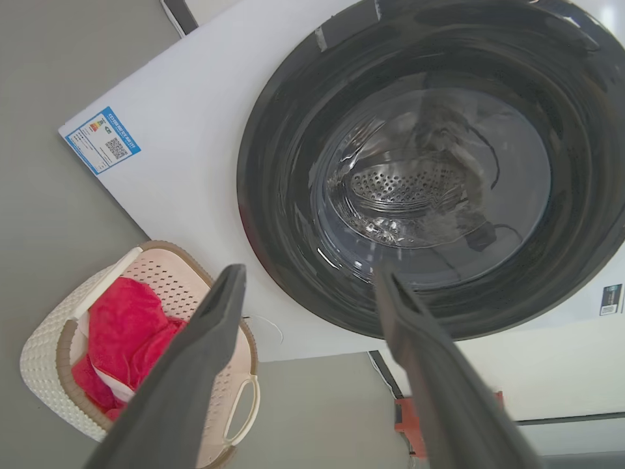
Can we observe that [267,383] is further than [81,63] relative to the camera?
Yes

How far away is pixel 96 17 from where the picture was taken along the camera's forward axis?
66.1 centimetres

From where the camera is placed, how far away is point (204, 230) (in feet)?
1.830

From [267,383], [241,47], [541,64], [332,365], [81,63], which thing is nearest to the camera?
[541,64]

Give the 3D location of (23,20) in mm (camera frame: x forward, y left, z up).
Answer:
(517, 478, 354)

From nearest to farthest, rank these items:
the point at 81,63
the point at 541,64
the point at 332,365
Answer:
the point at 541,64 < the point at 81,63 < the point at 332,365

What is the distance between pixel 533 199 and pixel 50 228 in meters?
0.678

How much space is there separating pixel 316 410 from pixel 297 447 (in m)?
0.158

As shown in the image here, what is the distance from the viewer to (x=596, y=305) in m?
0.508

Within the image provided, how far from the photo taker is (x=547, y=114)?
347 millimetres

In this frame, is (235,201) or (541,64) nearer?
(541,64)

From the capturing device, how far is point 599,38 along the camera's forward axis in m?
0.307

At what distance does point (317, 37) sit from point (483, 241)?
0.360 m

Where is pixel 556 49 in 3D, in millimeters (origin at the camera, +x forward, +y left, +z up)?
(314, -243, 185)

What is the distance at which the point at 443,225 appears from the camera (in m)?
0.496

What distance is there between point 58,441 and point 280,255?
38.8cm

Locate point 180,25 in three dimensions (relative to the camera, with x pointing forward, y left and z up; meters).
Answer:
(0.891, 0.363, 0.574)

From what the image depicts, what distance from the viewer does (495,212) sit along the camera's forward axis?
0.449 metres

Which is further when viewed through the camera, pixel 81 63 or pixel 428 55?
pixel 81 63

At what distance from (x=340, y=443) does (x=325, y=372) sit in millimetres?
263

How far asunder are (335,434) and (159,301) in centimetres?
88.5

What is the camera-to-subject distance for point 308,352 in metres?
0.705

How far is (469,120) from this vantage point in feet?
1.276
